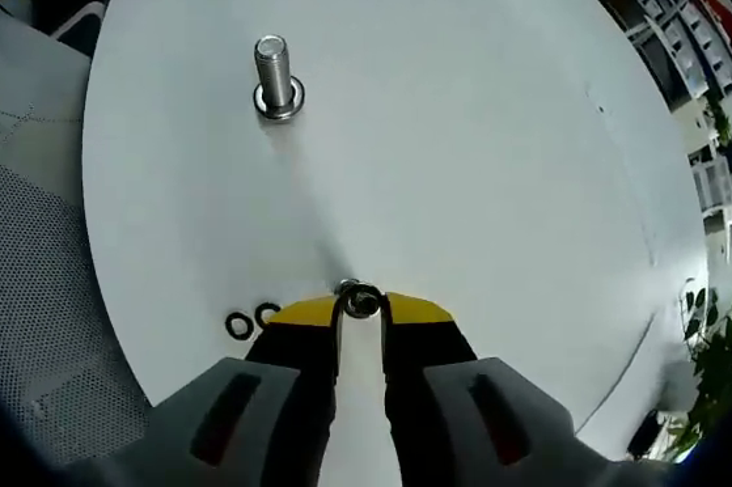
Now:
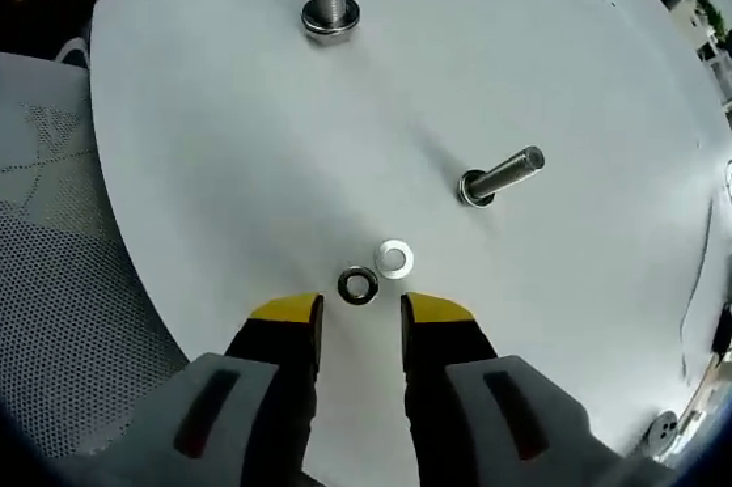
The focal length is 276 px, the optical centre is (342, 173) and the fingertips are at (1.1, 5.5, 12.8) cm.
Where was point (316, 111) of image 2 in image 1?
[244, 182]
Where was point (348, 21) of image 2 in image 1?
[292, 107]
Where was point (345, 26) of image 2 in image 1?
[287, 113]
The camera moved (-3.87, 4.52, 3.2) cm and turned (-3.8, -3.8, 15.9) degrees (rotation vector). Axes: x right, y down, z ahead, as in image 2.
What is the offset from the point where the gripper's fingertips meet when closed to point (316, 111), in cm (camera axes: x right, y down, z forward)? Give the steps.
Match in image 1: (244, 182)
Lens distortion: small
Without the rotation = (244, 182) rotated by (3.8, 3.8, -15.9) degrees = (268, 187)
Disparity in y = 187 − 111 = 76 px
Pixels from centre = 187 − 173 = 14 px
Depth = (focal length × move down − pixels from centre × move ahead) / disparity = (276 × 4.52 − 14 × 3.2) / 76 = (1247.52 − 44.8) / 76 = 1202.72 / 76 = 15.8 cm
Right of the camera = (x − centre x) × depth / focal length = (316 − 342) × 15.8 / 276 = -1.5 cm
Down from the camera = (y − centre y) × depth / focal length = (111 − 173) × 15.8 / 276 = -3.5 cm
Offset = (right, down, depth) − fingertips = (-1.5, -3.5, 15.8) − (1.1, 5.5, 12.8) = (-2.6, -9.0, 3.0) cm
Would closing now pinch that exact spot? no
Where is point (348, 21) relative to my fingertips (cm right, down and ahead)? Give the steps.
Match in image 1: (292, 107)
Lens distortion: too large to triangulate
Depth by eye ≈ 14.9 cm
Right of the camera ≈ 0.4 cm
Down from the camera ≈ -9.2 cm
Offset = (right, down, depth) − fingertips = (0.4, -9.2, 14.9) − (1.1, 5.5, 12.8) = (-0.7, -14.7, 2.1) cm
Would closing now pinch that exact spot? no
